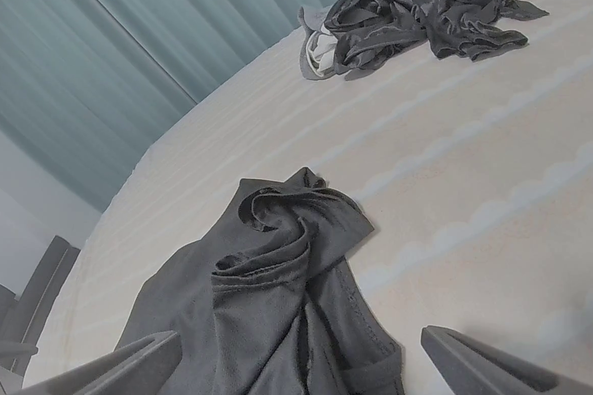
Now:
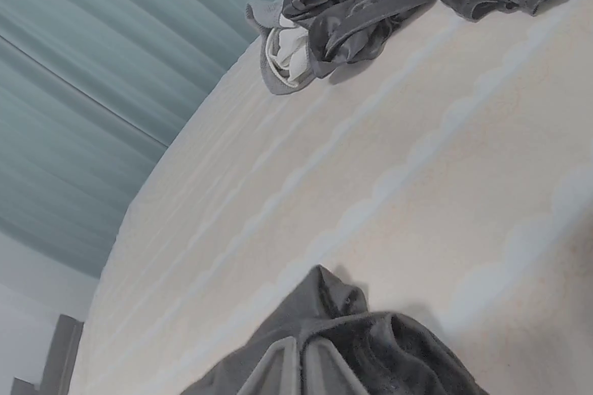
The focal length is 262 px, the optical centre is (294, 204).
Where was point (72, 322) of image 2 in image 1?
[65, 245]
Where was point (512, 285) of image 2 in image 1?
[392, 181]
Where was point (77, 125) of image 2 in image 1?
[117, 64]
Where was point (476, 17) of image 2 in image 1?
[440, 57]
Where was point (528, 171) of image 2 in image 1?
[419, 137]
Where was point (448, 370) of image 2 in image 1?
[353, 209]
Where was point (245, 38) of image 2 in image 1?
[290, 21]
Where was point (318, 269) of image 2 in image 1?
[306, 169]
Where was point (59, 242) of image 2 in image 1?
[72, 169]
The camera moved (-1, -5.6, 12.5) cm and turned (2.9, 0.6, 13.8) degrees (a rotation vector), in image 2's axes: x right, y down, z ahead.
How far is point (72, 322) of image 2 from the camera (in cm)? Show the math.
Same point in image 1: (65, 245)
Lens distortion: too large to triangulate
Depth by eye ≈ 166.5 cm
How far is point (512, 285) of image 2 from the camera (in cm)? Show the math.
Same point in image 1: (392, 181)
Lens distortion: too large to triangulate
Depth by eye ≈ 7.8 cm
